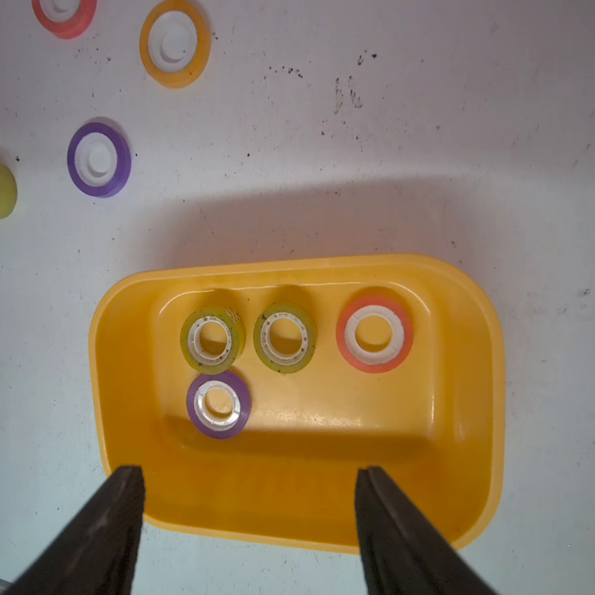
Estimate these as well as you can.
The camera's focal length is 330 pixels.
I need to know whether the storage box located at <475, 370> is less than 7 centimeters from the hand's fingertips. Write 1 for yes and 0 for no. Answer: 0
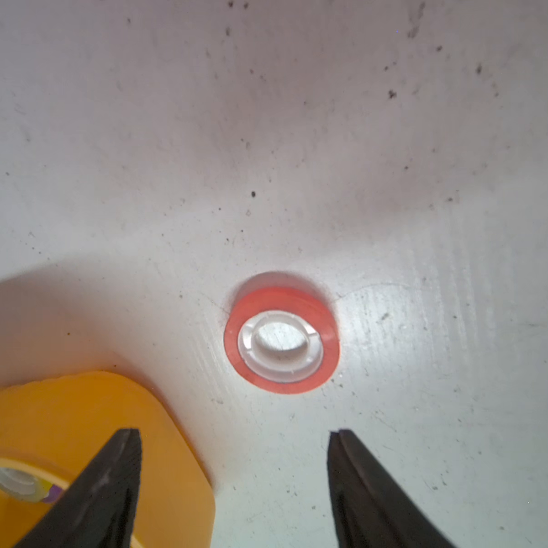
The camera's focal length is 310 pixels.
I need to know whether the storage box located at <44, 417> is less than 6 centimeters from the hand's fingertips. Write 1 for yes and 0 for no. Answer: 0
